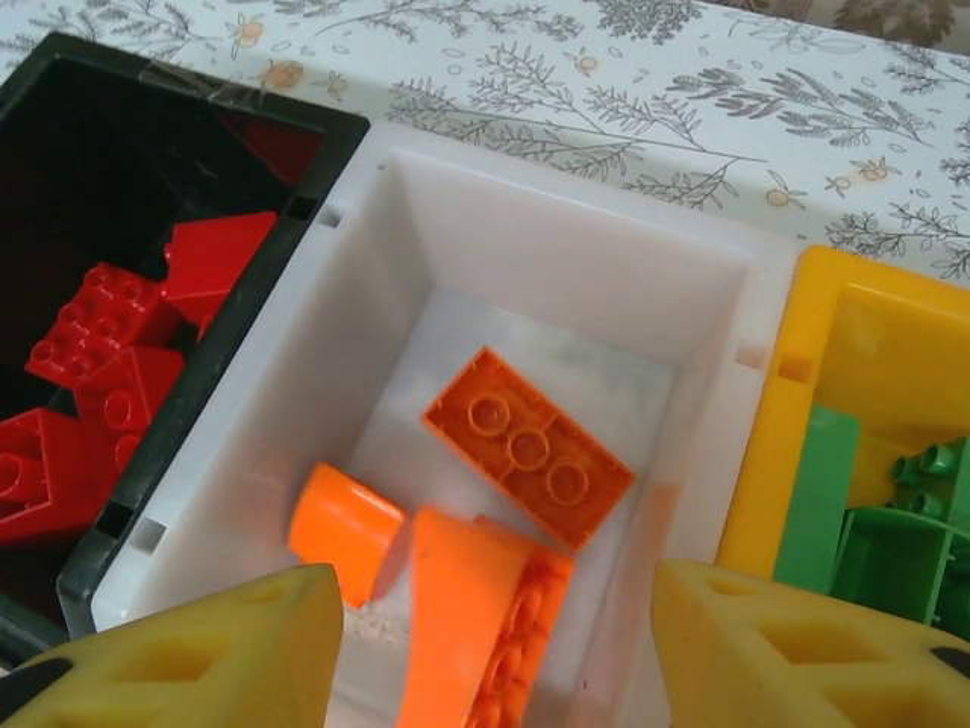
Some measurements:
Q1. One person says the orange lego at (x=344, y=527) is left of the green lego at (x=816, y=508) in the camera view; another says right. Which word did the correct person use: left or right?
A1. left

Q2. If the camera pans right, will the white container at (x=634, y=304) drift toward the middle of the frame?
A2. yes

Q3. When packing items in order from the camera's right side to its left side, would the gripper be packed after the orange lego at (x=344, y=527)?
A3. no

